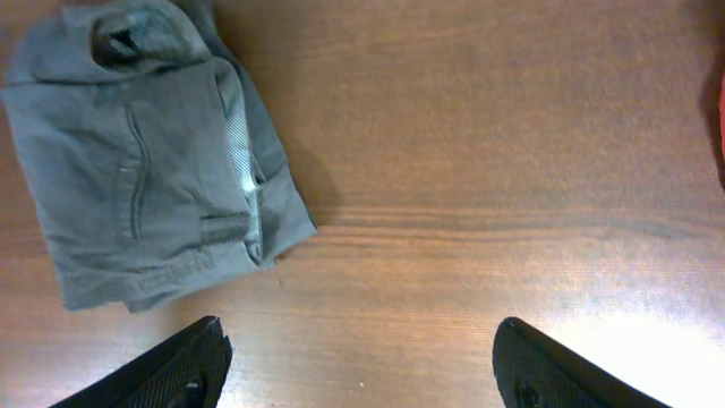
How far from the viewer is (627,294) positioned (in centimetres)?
28.6

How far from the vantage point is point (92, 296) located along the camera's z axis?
345 mm

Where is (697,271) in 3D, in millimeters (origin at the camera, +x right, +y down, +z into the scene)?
(255, 51, 274)

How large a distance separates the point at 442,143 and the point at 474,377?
0.671 feet

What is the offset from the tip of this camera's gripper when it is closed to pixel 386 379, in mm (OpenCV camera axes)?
(25, 126, 240)

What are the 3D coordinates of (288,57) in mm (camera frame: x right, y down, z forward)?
(-67, -138, 348)

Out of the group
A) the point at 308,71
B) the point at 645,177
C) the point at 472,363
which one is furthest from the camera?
the point at 308,71

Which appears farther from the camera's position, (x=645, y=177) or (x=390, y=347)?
(x=390, y=347)

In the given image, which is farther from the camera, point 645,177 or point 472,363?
point 472,363

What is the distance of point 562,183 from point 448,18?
0.17 meters

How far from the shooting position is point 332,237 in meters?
0.34

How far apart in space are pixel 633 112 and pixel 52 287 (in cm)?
61.5

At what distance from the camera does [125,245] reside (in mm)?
347

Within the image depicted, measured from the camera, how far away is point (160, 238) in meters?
0.34

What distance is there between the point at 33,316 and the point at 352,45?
1.598ft

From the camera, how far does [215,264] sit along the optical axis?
1.109 ft

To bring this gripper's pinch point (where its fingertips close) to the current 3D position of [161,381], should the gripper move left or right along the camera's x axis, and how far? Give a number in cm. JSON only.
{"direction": "left", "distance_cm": 3.6}

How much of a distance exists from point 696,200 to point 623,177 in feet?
0.17

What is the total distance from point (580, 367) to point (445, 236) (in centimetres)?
25.5

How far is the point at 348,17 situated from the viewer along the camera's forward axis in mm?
333

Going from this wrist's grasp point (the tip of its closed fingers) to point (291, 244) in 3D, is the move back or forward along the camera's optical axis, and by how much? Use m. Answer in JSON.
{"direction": "forward", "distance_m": 0.233}

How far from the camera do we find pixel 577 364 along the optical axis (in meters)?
0.07

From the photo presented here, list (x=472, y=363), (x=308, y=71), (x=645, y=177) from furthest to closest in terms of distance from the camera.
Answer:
1. (x=308, y=71)
2. (x=472, y=363)
3. (x=645, y=177)

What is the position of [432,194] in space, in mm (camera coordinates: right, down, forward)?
(63, -8, 320)

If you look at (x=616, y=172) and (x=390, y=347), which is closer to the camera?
(x=616, y=172)

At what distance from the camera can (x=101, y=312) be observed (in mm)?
412

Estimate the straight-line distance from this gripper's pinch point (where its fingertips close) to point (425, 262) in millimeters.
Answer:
236
